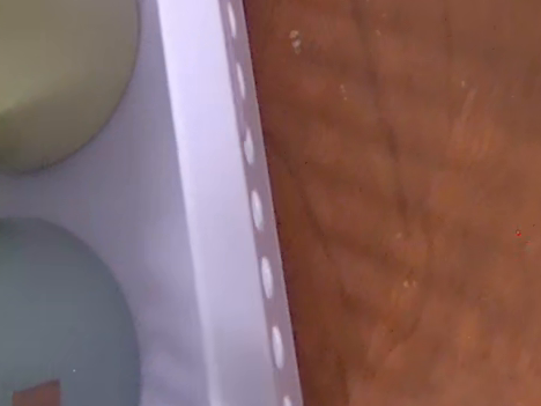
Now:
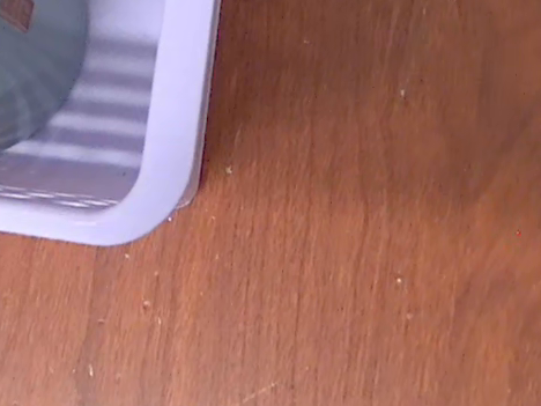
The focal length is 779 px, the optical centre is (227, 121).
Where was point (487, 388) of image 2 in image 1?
out of view
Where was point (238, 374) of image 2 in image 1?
out of view
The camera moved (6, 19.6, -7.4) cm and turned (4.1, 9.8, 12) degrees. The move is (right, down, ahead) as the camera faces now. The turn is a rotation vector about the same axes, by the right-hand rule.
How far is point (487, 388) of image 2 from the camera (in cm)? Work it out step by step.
Match in image 1: out of view, so can't triangulate
Estimated depth ≈ 21.8 cm
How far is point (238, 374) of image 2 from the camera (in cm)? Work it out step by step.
Match in image 1: out of view, so can't triangulate
Estimated depth ≈ 23.1 cm
